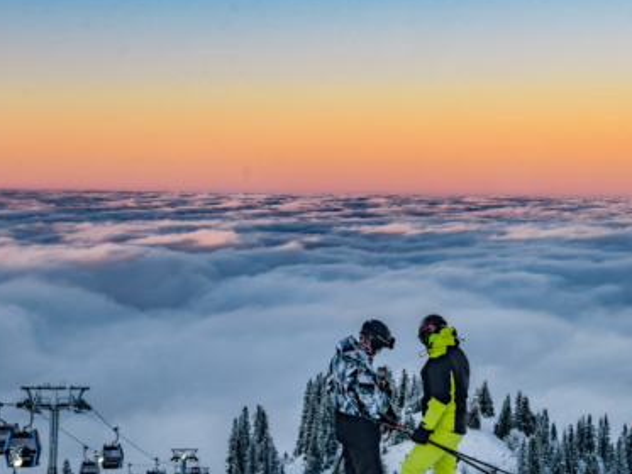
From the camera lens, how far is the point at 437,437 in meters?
9.84

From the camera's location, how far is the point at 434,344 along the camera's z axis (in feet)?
32.7

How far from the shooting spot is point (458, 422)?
388 inches

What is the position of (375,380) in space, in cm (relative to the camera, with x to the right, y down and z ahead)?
(77, 185, 1021)

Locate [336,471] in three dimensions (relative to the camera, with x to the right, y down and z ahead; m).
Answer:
(0.29, 3.30, 11.14)

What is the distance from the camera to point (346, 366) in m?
10.2

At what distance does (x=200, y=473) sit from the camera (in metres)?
75.2

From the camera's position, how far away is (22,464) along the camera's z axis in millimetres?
32496

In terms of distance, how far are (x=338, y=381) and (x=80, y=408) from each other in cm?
3413

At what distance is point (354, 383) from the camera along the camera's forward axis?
10102mm

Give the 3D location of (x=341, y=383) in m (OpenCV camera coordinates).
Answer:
(0.33, 1.88, 10.15)

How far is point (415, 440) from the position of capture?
962 centimetres

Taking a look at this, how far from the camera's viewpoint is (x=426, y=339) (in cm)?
1014

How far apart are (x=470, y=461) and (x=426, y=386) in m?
2.13
